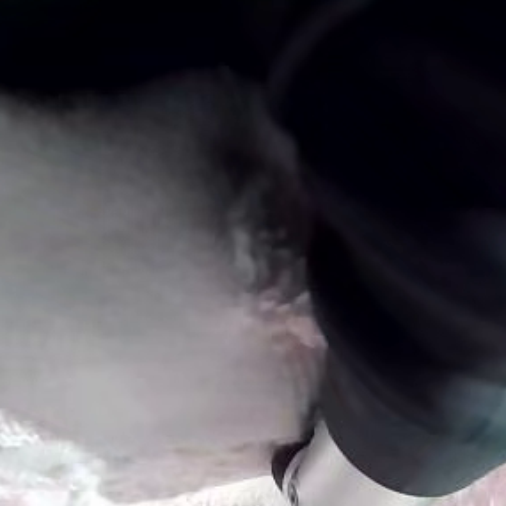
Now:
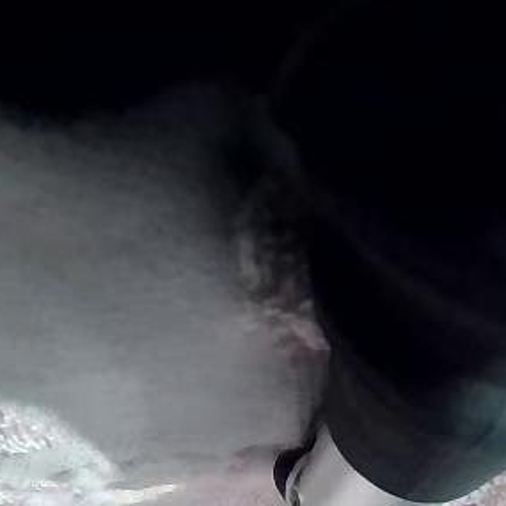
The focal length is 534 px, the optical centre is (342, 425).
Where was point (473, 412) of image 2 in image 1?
on the gripper
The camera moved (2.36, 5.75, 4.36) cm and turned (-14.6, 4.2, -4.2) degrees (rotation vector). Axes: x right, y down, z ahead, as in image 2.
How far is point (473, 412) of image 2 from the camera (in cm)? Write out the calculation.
In image 1: it moves with the camera, so can't triangulate
Estimated depth ≈ 7.0 cm
